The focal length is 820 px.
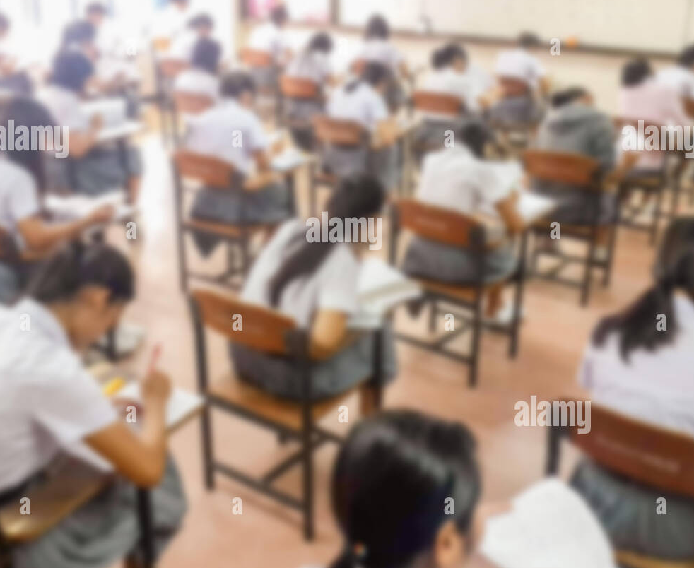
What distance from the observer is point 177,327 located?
4.08 m

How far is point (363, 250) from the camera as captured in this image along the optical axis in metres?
2.64

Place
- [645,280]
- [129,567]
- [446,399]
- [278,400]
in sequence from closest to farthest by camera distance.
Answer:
[129,567], [278,400], [446,399], [645,280]

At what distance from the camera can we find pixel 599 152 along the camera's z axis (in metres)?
4.36

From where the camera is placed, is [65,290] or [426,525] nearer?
[426,525]

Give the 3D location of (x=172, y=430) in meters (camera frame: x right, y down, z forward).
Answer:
(-0.43, 0.36, 2.01)

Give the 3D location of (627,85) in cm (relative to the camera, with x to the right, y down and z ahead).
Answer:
(185, -131, 536)

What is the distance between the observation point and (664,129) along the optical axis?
5.07 metres

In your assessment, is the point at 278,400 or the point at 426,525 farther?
the point at 278,400

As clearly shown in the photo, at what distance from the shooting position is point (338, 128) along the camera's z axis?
4.98m

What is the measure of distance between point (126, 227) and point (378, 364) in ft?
9.69

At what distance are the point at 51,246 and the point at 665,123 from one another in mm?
3860

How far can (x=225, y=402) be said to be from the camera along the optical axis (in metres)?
2.60

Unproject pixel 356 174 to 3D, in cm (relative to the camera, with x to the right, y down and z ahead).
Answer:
(3, -37, 271)

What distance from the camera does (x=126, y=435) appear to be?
72.3 inches

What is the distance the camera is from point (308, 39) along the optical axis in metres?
7.97

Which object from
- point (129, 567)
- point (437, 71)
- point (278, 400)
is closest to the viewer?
point (129, 567)

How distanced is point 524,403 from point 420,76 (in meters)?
5.17

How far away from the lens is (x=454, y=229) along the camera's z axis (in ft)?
10.9

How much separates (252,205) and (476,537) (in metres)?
3.16

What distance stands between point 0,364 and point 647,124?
14.5 ft

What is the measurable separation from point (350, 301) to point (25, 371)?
3.49ft

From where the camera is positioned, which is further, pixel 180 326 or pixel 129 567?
pixel 180 326
